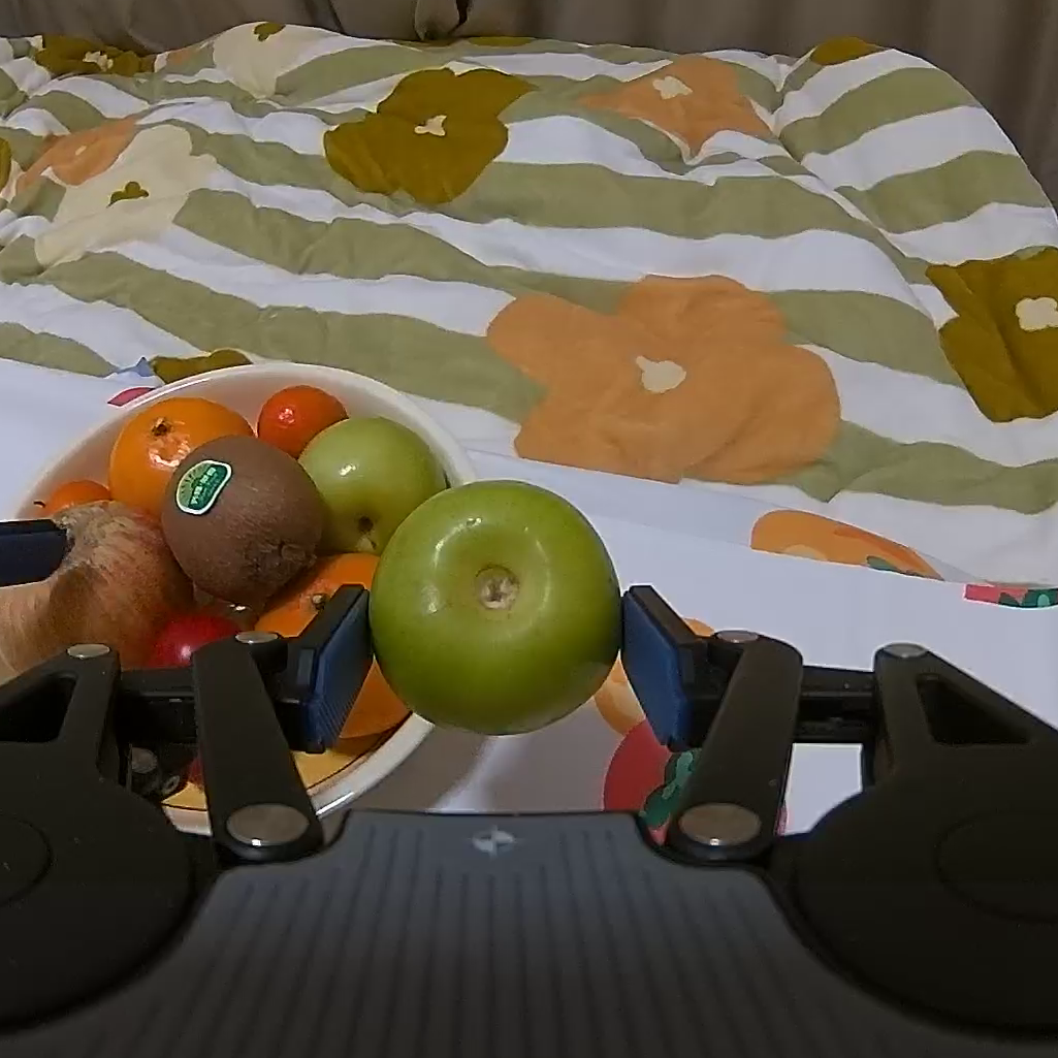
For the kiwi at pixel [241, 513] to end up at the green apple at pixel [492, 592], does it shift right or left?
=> right
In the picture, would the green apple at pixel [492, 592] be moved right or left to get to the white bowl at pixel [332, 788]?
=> left
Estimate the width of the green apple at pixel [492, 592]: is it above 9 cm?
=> no
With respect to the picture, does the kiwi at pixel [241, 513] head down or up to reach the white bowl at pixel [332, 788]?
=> down
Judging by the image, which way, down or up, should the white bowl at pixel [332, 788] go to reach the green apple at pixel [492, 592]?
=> up
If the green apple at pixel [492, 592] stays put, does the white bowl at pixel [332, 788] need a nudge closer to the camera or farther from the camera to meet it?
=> closer
